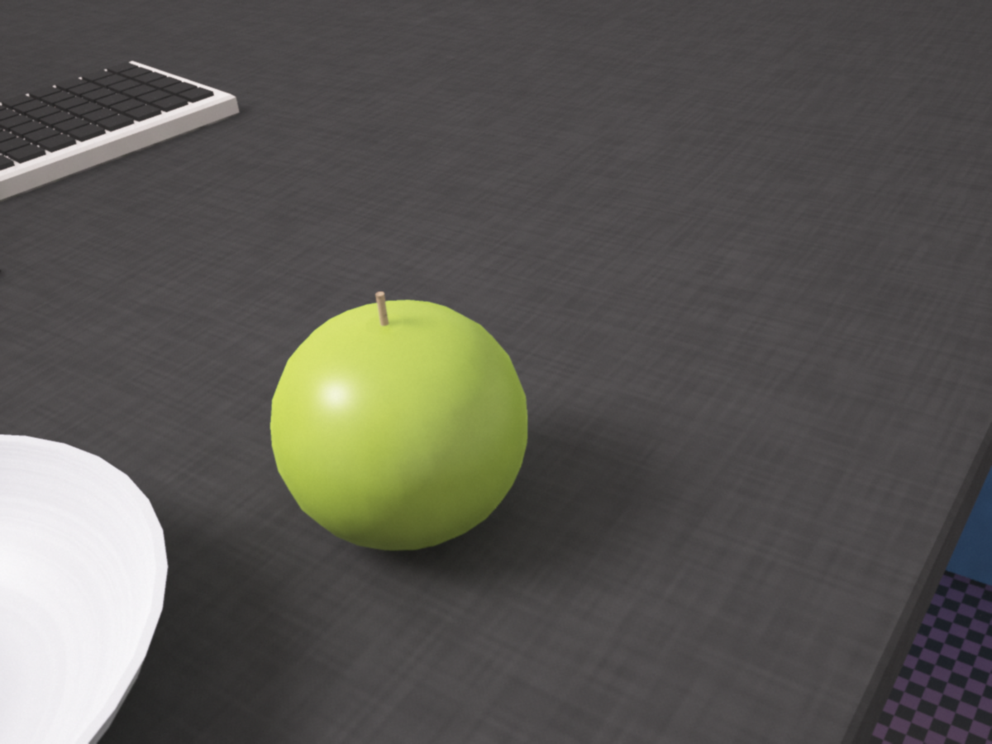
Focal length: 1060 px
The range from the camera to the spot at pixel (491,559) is 32.9 cm.
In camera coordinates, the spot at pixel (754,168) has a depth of 55.3 cm.
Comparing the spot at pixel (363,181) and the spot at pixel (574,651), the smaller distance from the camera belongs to the spot at pixel (574,651).
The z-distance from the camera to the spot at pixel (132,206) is 57.5 cm.
